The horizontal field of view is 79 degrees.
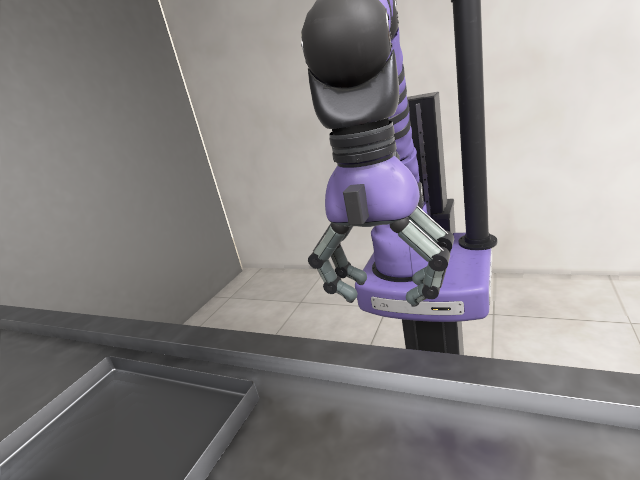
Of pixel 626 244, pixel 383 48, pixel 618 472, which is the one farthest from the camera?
pixel 626 244

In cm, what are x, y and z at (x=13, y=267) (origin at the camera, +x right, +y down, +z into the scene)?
(-139.9, 12.6, 176.1)

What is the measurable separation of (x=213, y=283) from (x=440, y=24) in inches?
89.13

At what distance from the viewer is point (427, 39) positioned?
2.08 m

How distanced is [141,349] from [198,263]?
6.897 ft

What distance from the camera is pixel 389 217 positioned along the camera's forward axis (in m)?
0.35

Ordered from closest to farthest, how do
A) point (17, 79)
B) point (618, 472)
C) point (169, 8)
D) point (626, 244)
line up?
point (618, 472) < point (17, 79) < point (626, 244) < point (169, 8)

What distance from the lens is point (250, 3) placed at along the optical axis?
2.36m

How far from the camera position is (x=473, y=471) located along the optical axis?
0.43m

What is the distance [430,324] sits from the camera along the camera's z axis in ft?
3.85

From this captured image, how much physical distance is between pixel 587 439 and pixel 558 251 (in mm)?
2151

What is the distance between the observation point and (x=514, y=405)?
489 millimetres

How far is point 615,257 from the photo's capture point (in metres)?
2.17

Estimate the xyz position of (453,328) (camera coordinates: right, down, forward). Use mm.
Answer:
(398, 264, 1149)

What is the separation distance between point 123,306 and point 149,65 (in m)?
1.51

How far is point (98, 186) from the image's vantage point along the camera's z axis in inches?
84.04

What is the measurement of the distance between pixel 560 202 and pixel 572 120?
44.6 cm

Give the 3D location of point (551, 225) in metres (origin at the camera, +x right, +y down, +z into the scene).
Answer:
(1.340, -0.084, 2.233)

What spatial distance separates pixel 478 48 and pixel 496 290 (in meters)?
1.84

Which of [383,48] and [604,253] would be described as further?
[604,253]

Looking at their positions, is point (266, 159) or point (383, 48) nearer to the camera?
point (383, 48)

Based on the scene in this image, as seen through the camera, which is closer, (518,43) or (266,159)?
(518,43)

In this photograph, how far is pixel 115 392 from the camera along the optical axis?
0.68 m
